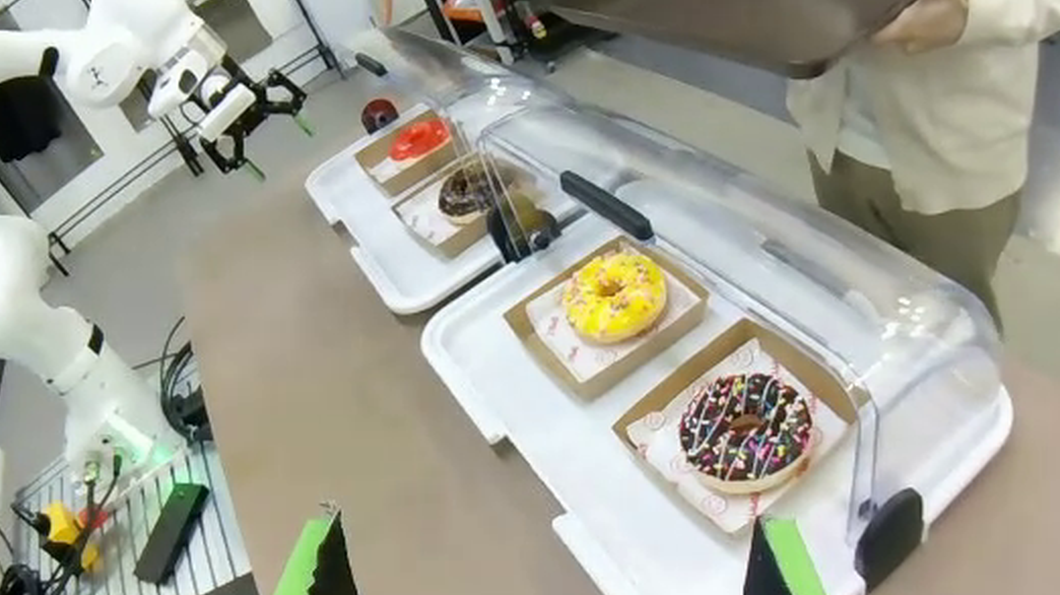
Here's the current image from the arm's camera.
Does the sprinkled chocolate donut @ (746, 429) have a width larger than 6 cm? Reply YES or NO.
YES

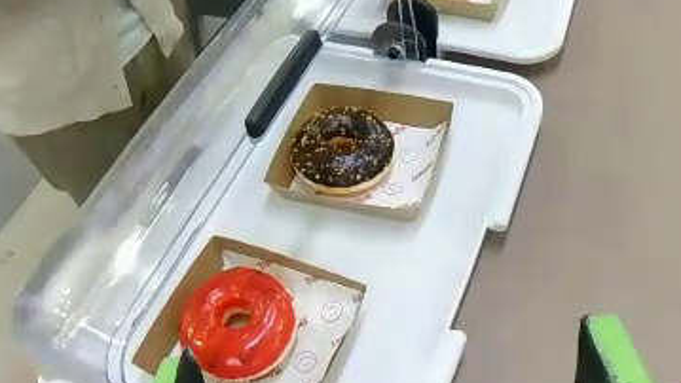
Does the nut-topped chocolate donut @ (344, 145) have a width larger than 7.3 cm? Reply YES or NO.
YES

